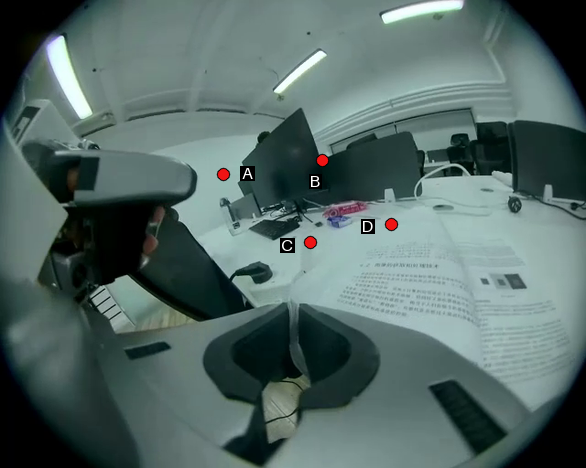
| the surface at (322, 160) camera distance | 0.6 m |
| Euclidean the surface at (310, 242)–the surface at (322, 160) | 0.4 m |
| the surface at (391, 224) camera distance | 0.3 m |
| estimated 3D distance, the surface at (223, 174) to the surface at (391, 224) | 3.0 m |
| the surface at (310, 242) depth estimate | 0.4 m |
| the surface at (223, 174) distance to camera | 2.5 m |
